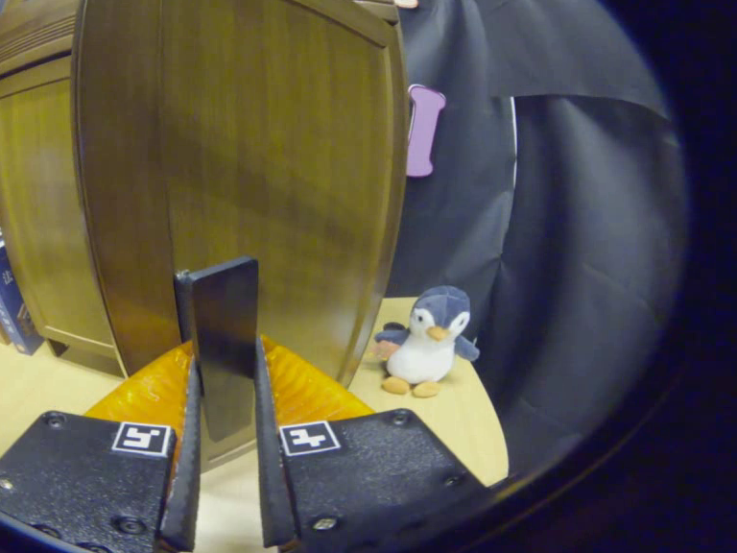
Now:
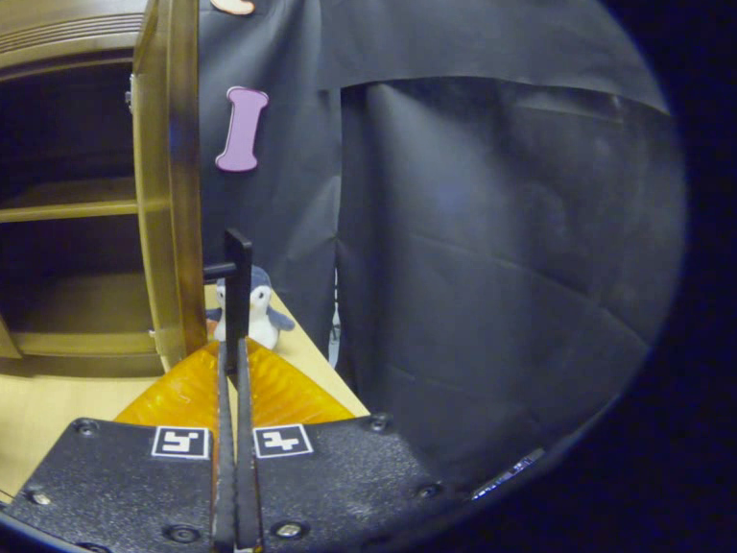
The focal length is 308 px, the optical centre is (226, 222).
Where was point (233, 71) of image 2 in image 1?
[413, 67]
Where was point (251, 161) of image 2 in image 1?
[428, 167]
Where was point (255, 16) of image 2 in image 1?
[422, 11]
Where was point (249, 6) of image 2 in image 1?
[413, 0]
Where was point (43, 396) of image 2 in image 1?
hidden
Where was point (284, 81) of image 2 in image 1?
[459, 83]
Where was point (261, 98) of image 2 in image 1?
[439, 99]
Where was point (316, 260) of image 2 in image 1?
[475, 280]
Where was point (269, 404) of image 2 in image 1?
on the gripper
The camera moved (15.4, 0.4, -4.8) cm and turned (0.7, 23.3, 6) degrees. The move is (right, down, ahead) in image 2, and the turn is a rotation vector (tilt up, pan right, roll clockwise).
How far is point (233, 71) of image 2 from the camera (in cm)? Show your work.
In image 1: (413, 67)
Lens distortion: too large to triangulate
Estimated depth ≈ 91.6 cm
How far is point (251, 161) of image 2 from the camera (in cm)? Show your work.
In image 1: (428, 167)
Lens distortion: too large to triangulate
Estimated depth ≈ 102.4 cm
